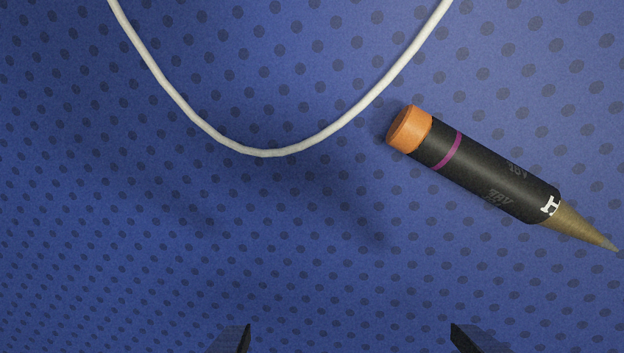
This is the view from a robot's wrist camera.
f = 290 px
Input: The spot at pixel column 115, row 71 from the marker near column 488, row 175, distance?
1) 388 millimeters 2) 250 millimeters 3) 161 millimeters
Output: 3)
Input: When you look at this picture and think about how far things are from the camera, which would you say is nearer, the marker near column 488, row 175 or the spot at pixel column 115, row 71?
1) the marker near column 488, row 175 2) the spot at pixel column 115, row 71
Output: 1)
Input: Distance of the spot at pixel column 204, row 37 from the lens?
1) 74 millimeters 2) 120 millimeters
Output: 2)
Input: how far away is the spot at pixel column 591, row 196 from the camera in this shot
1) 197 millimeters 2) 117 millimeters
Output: 2)
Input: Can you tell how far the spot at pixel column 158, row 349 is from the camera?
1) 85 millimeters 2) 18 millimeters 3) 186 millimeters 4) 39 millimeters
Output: 3)
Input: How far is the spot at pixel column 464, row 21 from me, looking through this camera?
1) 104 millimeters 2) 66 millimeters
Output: 1)
